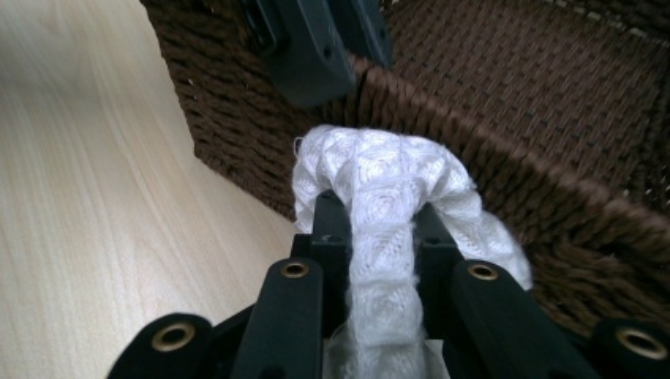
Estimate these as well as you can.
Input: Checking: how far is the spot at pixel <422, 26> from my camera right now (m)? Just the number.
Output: 0.325
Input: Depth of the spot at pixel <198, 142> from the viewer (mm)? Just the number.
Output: 205
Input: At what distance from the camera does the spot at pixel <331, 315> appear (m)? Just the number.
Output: 0.077
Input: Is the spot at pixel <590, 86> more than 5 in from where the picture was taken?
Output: Yes
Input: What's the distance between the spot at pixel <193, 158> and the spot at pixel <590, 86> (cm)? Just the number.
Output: 33.1
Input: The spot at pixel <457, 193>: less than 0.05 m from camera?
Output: No
